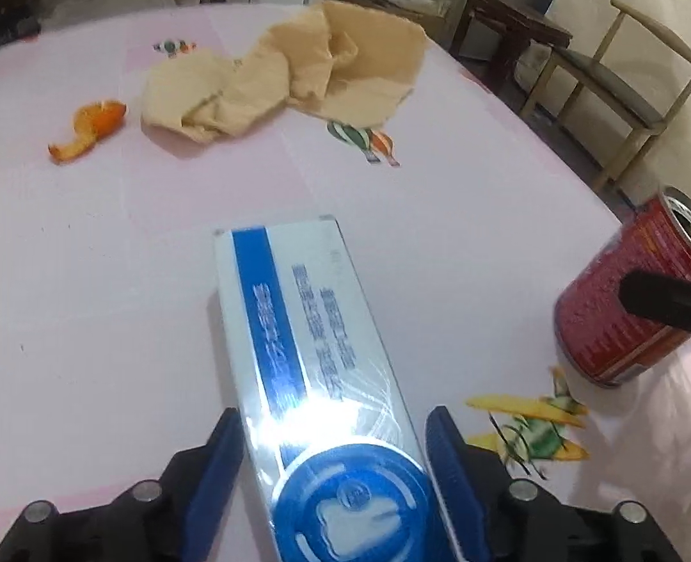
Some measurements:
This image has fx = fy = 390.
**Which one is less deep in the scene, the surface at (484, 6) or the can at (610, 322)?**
the can at (610, 322)

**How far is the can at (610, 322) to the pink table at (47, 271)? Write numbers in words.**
twenty-six centimetres

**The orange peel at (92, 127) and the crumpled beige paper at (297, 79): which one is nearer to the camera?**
the orange peel

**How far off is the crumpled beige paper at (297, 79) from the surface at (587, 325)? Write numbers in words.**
twenty-three centimetres

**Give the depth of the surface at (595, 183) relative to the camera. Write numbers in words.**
one hundred seven centimetres

